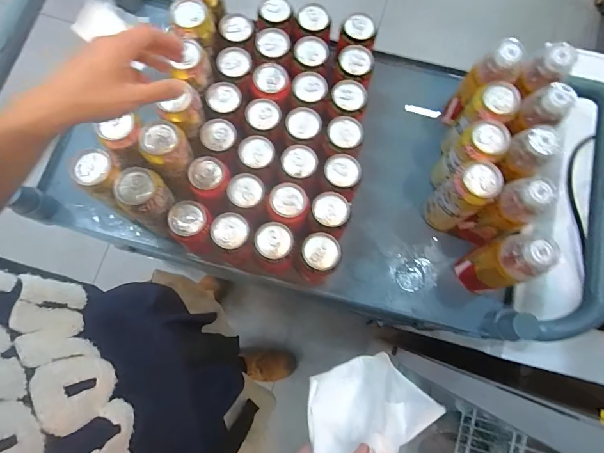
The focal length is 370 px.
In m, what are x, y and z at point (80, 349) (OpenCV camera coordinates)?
(-0.183, 0.102, 0.308)

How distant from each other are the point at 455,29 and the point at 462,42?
7.1 cm

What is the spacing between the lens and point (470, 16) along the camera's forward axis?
1865 millimetres

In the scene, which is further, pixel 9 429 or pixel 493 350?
pixel 493 350

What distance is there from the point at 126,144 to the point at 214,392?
0.365 m

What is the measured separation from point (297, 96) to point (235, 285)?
0.942 metres

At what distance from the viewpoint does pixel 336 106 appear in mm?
605

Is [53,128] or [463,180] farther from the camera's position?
[463,180]

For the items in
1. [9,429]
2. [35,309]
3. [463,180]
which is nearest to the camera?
[9,429]

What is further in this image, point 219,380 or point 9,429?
point 219,380

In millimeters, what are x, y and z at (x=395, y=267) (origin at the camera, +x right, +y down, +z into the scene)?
(164, 71, 648)

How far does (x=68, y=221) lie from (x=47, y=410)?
0.485m

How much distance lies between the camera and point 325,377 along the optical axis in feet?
1.295

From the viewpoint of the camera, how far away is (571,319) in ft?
1.767

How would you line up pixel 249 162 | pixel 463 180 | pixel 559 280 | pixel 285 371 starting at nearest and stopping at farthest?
pixel 463 180
pixel 249 162
pixel 559 280
pixel 285 371

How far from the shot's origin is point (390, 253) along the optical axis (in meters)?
0.655

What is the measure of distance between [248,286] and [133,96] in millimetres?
1078

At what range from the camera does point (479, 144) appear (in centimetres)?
52.8

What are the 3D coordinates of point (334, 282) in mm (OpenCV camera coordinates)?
(57, 96, 637)

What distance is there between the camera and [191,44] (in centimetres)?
55.5

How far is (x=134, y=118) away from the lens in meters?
0.551

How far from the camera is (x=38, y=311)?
0.303 metres

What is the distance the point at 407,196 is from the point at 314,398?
409 mm
